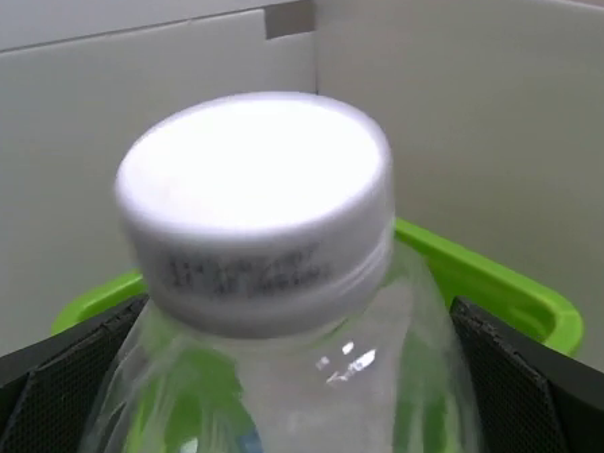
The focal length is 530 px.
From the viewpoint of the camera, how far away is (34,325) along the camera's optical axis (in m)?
0.60

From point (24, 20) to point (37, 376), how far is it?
0.47 metres

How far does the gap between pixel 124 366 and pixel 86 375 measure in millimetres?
21

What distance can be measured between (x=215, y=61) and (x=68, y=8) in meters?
0.16

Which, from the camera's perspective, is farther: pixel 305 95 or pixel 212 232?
pixel 305 95

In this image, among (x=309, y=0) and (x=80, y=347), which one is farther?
(x=309, y=0)

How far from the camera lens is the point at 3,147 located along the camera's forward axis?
50.4cm

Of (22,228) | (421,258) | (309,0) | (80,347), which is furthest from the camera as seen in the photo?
(309,0)

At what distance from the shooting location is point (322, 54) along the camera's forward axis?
2.221 feet

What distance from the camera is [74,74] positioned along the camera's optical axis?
0.52m

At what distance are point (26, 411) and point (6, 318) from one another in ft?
1.86

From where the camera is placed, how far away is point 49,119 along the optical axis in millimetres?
519

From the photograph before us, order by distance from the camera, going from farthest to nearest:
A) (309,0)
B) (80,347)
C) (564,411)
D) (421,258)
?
1. (309,0)
2. (421,258)
3. (80,347)
4. (564,411)

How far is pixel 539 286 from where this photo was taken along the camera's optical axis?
0.40m

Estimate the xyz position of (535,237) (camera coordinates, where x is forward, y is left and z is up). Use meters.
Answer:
(0.534, -0.241, -0.012)

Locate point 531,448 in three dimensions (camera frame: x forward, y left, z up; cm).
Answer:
(8.4, -3.8, -3.7)

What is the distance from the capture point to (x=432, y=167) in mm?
608

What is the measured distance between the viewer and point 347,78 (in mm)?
662

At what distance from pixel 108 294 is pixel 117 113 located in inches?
8.68

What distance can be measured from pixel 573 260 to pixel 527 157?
0.370 feet

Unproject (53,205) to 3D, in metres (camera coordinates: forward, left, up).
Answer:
(0.558, 0.259, 0.021)

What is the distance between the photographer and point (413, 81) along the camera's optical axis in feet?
1.91

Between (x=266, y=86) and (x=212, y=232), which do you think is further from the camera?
(x=266, y=86)
